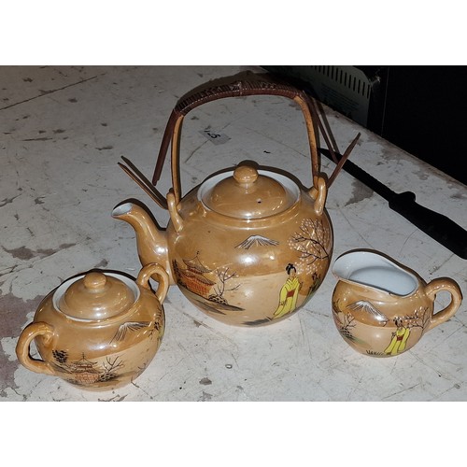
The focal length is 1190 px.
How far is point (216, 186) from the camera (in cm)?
94.0
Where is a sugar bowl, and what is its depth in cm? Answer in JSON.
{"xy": [98, 329], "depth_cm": 88.7}
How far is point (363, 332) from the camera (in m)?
0.925
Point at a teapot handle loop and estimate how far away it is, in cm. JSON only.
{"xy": [223, 92], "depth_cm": 92.8}
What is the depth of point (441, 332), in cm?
97.9
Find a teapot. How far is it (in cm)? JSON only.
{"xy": [237, 224], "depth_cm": 91.8}
